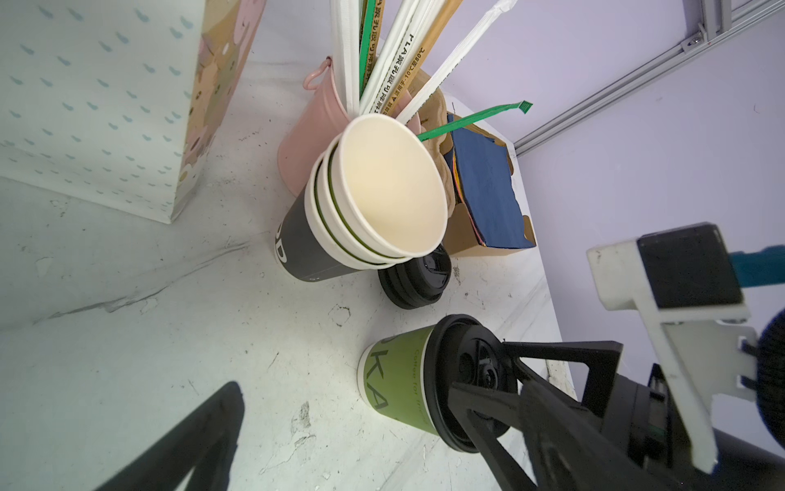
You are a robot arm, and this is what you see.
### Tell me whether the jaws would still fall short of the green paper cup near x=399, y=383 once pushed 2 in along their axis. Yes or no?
Yes

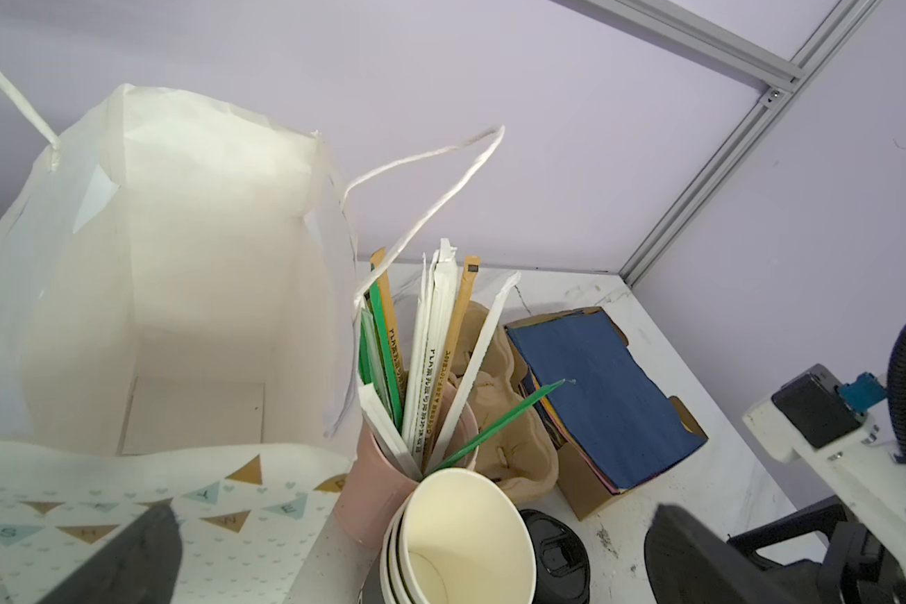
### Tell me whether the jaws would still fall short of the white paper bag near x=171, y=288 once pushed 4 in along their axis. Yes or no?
Yes

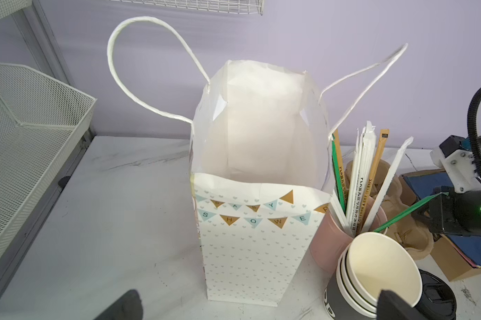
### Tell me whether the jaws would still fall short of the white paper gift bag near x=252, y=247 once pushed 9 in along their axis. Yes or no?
No

